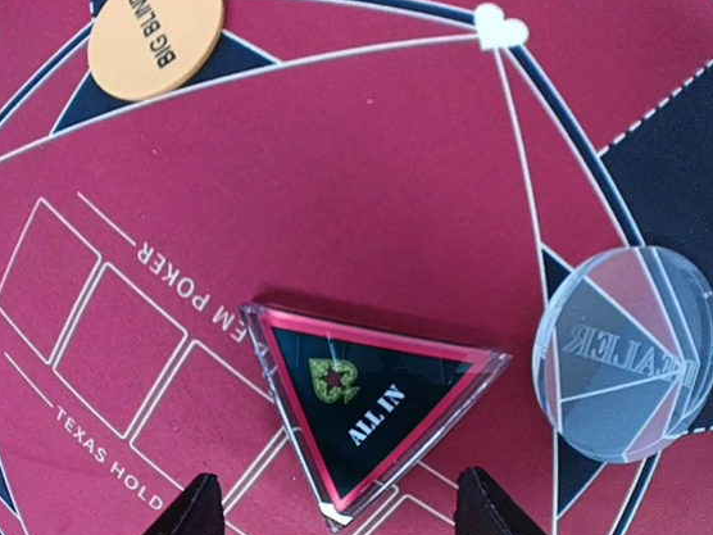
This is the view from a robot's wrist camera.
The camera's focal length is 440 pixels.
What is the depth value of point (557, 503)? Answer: 11.2 centimeters
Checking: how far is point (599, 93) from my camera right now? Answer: 10.8 centimeters
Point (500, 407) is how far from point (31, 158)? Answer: 17.0 centimeters
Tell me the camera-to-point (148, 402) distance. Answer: 12.0 centimeters
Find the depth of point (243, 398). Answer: 11.8 centimeters
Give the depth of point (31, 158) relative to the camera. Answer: 12.2 centimeters
